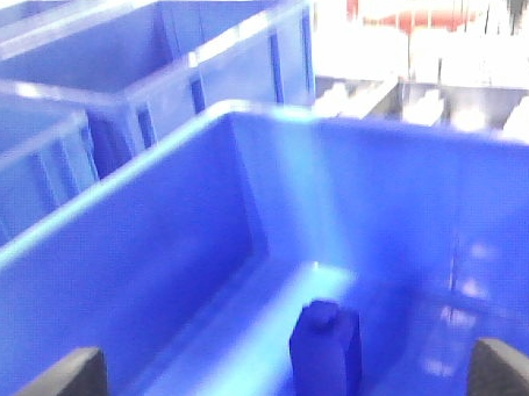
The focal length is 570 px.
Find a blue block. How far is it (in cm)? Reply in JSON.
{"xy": [326, 342], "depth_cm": 41.3}
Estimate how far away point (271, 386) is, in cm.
47.8
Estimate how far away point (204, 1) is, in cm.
103.0
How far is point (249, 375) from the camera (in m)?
0.491
